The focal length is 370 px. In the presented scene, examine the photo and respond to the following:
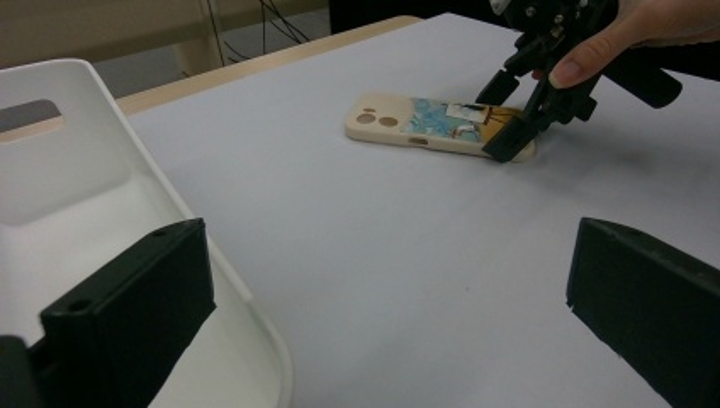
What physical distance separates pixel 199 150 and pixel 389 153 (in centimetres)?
17.0

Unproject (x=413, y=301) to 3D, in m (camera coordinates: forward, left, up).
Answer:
(0.216, -0.032, -0.057)

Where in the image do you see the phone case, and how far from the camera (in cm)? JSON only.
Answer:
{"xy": [437, 126], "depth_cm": 33.5}

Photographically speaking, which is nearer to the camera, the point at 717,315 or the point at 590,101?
the point at 717,315

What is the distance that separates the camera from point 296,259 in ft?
0.783

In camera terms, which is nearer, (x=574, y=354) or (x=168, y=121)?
(x=574, y=354)

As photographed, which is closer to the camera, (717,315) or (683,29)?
(717,315)

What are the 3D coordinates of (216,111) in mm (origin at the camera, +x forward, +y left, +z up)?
(384, 149, 97)

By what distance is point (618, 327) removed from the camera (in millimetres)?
78

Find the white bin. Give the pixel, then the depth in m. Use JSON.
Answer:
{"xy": [102, 211], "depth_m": 0.268}

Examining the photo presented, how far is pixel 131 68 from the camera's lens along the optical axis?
2.100 metres

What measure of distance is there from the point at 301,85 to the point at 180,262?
38.3 centimetres

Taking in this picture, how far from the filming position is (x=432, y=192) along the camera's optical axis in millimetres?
289

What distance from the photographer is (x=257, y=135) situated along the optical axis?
1.146 ft

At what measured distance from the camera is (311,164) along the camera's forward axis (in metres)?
0.316

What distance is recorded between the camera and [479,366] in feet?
0.618

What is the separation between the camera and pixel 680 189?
29.4cm

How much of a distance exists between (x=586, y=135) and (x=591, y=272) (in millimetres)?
327

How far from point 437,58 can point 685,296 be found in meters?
0.477
